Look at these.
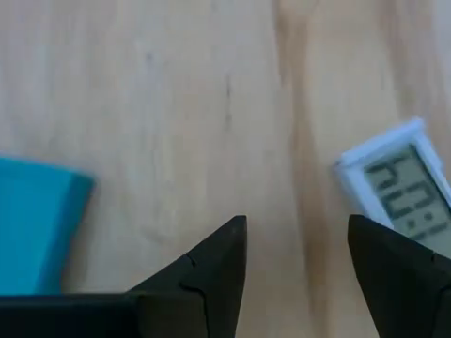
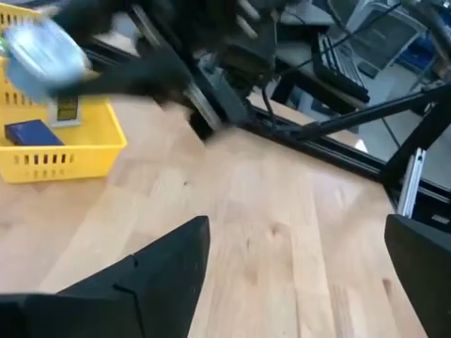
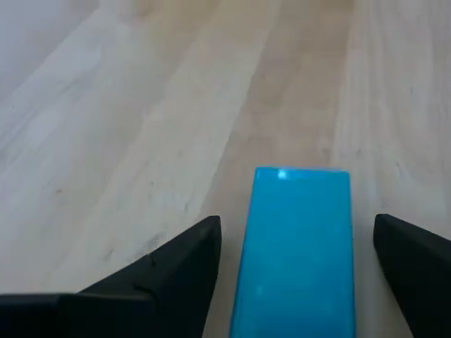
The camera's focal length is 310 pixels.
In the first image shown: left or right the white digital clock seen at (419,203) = Right
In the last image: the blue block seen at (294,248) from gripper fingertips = 2.2 cm
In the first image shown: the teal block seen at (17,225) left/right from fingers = 9.3 cm left
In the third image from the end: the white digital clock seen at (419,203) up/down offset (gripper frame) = 0.6 cm up
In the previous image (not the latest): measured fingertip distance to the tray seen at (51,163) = 28.6 cm
